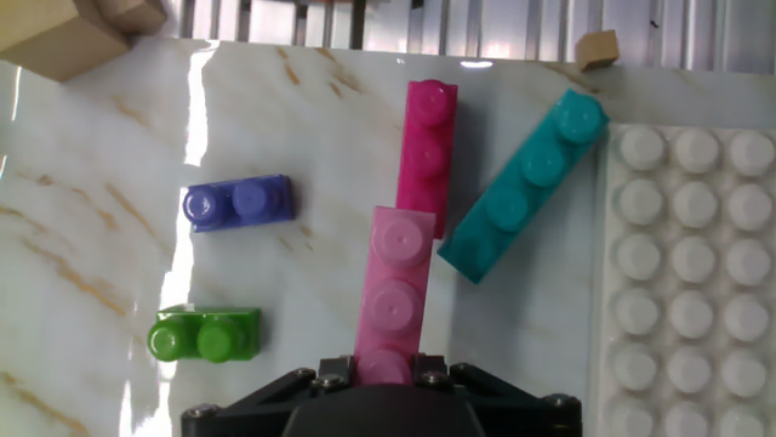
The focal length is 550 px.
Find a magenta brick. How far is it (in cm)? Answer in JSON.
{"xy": [427, 145], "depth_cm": 31.2}
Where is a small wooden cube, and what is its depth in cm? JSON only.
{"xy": [595, 49], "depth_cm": 34.4}
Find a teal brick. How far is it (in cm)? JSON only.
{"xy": [523, 182], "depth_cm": 31.9}
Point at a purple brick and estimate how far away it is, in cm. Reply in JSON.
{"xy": [238, 203], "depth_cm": 33.8}
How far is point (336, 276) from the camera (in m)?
0.371
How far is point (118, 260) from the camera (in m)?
0.380
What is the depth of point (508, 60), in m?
0.366
